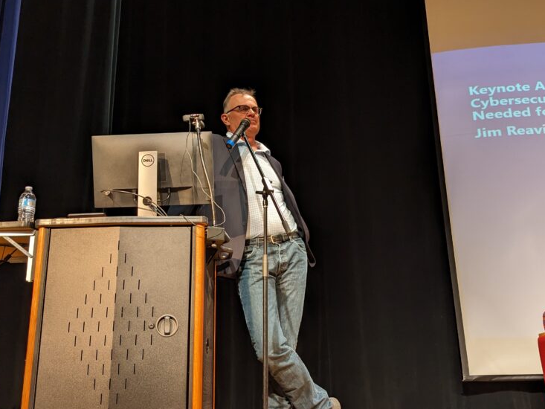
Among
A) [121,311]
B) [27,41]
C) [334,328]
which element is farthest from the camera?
[334,328]

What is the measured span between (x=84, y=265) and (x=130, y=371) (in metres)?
0.38

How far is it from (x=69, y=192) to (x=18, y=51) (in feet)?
2.63

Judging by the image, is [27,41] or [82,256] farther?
[27,41]

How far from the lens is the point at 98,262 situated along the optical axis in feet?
6.62

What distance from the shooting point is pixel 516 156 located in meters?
3.82

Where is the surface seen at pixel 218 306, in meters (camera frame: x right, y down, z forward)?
(-0.36, 0.68, 4.03)

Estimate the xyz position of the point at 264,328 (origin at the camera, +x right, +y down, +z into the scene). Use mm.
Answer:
(-27, 415, 2037)

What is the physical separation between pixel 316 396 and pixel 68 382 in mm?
959

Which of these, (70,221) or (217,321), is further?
(217,321)

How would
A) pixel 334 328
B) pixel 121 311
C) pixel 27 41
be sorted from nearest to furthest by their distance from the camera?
pixel 121 311
pixel 27 41
pixel 334 328

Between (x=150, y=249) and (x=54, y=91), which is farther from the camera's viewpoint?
(x=54, y=91)

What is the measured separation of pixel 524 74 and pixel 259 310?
2593mm

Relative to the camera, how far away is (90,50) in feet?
11.1

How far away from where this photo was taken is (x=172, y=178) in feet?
7.76

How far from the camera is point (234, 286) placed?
4.05 m

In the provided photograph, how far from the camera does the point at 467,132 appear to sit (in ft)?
12.8

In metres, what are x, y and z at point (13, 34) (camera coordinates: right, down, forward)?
(-1.22, -0.80, 2.87)

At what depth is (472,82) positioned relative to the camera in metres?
3.98

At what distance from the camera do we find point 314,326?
395 centimetres

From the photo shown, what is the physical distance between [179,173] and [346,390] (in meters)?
2.13

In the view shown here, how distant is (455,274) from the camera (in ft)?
12.5

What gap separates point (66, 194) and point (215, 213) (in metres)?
1.21
